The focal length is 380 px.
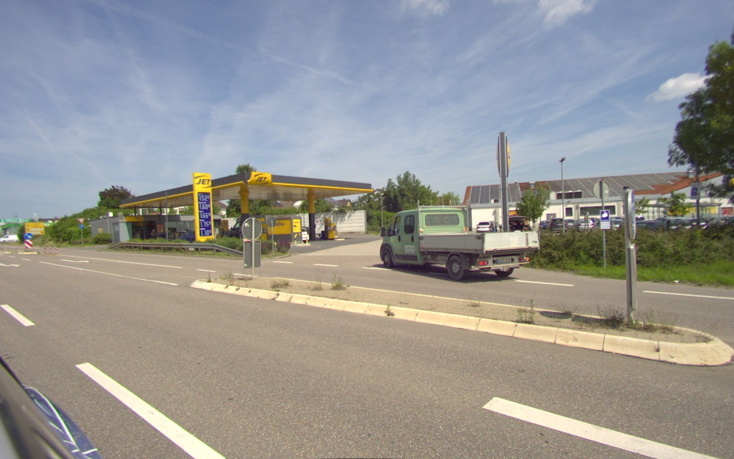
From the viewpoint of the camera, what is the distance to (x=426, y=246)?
40.1 ft

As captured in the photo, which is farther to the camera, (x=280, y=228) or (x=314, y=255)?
(x=280, y=228)

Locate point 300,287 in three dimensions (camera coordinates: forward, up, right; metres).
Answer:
(8.79, -1.33, -1.40)

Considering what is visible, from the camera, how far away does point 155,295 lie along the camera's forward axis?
30.6 ft

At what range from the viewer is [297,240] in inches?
1275

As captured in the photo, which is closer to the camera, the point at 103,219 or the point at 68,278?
the point at 68,278

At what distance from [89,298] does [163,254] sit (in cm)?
2092

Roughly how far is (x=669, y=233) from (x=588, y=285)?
543 cm

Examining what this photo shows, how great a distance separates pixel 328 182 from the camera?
37.9m

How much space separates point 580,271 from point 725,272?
351 centimetres

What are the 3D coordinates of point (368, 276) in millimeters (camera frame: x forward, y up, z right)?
(12422, -1537, 230)

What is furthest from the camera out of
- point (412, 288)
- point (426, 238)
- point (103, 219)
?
point (103, 219)

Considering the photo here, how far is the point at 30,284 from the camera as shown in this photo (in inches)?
490

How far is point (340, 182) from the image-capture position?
129 ft

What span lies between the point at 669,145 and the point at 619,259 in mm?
6623

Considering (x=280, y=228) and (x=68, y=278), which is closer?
(x=68, y=278)

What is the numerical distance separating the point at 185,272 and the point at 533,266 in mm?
12813

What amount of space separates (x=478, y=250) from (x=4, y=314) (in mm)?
10532

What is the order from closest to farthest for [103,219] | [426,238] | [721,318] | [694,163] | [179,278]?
[721,318] < [426,238] < [179,278] < [694,163] < [103,219]

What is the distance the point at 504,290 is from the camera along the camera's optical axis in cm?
921

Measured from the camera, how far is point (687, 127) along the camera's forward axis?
14759 millimetres

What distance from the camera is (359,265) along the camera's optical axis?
16394mm

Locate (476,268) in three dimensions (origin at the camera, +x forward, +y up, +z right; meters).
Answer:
(10.29, -1.06, 3.11)
